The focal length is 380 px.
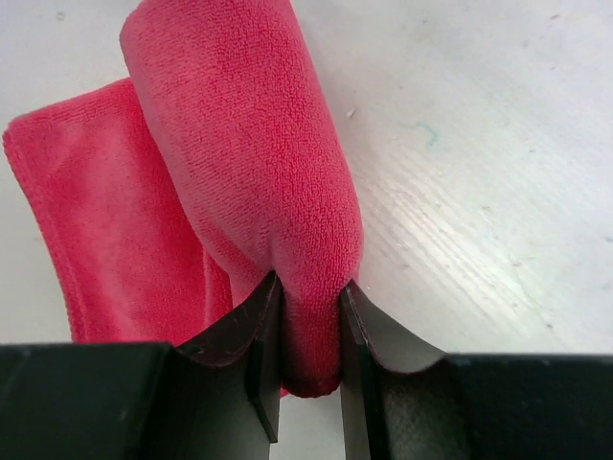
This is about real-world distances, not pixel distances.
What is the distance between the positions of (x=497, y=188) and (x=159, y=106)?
0.489 ft

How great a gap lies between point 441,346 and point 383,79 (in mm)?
130

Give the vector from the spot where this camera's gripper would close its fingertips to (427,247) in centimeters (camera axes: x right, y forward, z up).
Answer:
(5.5, 2.8, 1.2)

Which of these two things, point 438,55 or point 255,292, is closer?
point 255,292

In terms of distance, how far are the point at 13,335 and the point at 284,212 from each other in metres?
0.173

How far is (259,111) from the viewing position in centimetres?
12.5

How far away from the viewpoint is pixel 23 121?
170 millimetres

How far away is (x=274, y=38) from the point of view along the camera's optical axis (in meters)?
0.128

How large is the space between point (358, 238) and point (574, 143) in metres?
0.122

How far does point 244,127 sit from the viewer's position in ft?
0.408

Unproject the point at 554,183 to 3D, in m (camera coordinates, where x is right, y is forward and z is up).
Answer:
(0.112, 0.174, 0.024)

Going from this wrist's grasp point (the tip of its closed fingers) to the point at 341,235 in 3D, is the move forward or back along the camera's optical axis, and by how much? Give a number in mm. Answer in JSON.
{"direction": "back", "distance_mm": 24}

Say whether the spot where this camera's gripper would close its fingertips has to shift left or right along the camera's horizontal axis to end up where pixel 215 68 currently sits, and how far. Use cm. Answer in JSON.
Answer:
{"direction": "left", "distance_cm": 3.1}

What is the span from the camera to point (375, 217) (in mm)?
180

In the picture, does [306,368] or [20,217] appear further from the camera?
[20,217]

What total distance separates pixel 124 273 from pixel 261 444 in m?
0.126

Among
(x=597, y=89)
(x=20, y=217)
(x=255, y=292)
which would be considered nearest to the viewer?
(x=255, y=292)

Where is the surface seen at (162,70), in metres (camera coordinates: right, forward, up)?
(-0.052, 0.129, 0.057)

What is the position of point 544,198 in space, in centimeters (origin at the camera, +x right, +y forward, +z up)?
(10.7, 17.4, 1.7)

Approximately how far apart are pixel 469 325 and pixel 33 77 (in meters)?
0.253

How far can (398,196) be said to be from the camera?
0.179 m

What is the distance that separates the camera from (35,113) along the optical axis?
171mm

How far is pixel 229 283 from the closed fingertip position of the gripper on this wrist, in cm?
4.1

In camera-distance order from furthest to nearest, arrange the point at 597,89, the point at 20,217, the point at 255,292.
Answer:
1. the point at 20,217
2. the point at 597,89
3. the point at 255,292

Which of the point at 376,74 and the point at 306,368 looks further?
the point at 376,74

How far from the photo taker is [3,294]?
0.194 metres

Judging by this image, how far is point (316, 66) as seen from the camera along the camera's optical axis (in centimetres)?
18.3
